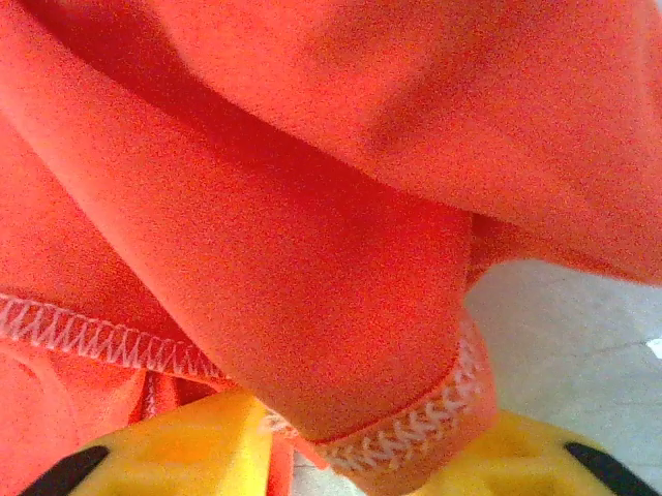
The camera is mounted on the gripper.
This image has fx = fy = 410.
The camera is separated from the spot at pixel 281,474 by 107 millimeters.
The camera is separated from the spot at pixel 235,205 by 58 millimeters.
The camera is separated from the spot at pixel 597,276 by 70 millimeters.
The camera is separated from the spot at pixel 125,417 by 96 millimeters.
